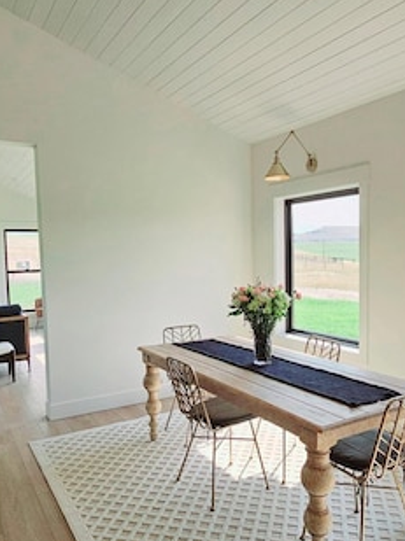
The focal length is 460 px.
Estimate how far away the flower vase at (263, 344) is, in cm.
280.7
